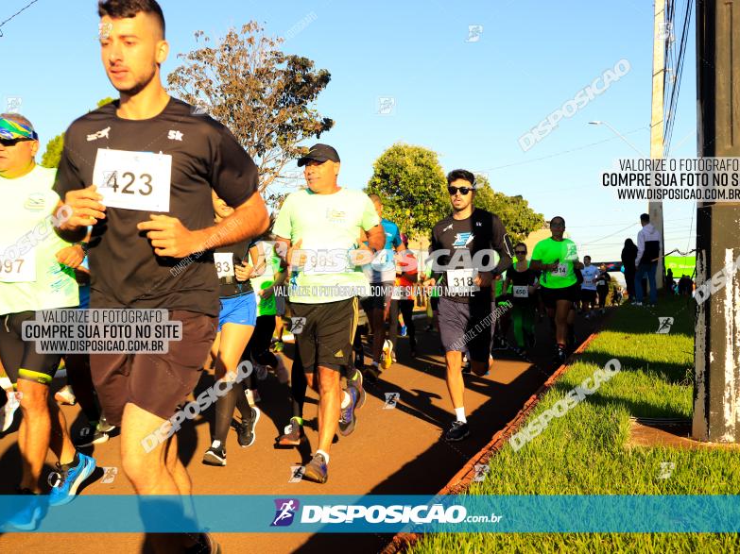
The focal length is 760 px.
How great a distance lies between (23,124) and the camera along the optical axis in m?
5.09

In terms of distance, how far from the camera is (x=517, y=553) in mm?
3216

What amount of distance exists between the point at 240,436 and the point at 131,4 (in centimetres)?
438

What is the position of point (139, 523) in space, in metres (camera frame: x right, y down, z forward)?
(-1.37, 1.47, 4.58)

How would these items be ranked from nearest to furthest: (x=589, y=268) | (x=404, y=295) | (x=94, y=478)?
(x=94, y=478), (x=404, y=295), (x=589, y=268)

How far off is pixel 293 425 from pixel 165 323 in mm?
3535

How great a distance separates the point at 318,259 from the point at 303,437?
171 cm

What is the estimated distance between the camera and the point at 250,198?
336cm

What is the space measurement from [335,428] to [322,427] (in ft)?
0.44

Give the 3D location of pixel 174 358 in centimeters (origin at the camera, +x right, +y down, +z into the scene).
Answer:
(-80, 33, 316)

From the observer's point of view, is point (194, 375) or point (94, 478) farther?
point (94, 478)

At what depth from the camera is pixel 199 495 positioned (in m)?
5.11

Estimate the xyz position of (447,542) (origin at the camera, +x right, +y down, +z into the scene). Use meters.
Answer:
(0.34, 1.16, 3.31)

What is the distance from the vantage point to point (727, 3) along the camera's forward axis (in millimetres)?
5104

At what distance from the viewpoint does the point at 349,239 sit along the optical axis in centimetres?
603

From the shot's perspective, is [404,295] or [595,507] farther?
[404,295]

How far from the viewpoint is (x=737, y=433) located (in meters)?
4.93

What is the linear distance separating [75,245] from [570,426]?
142 inches

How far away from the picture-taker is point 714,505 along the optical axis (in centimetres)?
362

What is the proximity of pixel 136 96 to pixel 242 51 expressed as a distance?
22.3 meters

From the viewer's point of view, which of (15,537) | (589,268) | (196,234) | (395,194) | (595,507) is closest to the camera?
(196,234)

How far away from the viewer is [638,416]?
5.88m

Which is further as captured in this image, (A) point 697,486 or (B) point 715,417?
(B) point 715,417
